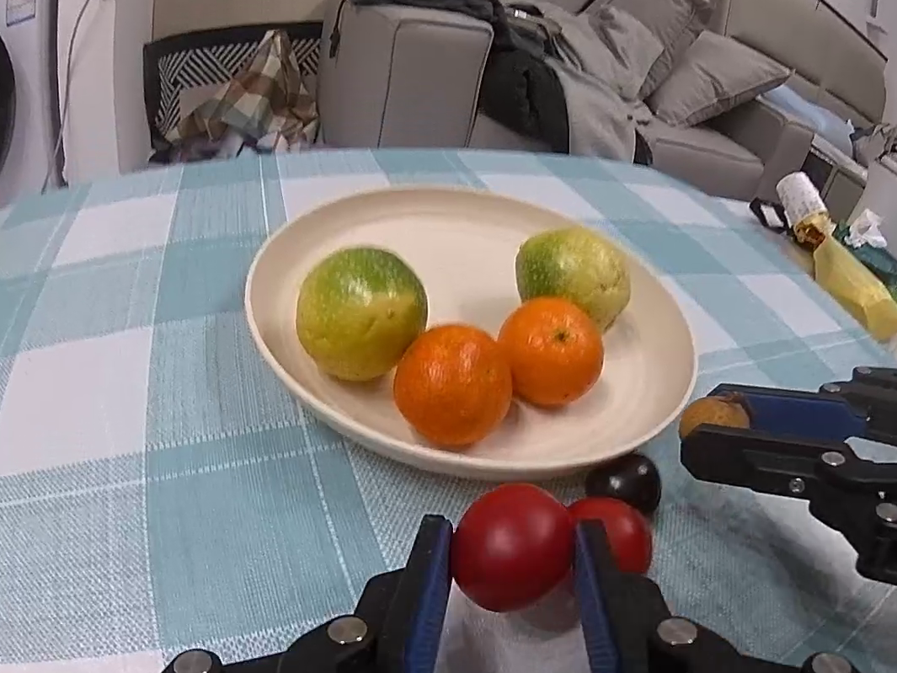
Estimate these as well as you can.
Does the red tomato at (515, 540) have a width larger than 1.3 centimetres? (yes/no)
yes
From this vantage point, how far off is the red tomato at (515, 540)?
11.3 centimetres
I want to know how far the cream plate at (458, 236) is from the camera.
28.1 centimetres
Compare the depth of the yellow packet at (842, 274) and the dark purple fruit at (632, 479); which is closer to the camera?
the dark purple fruit
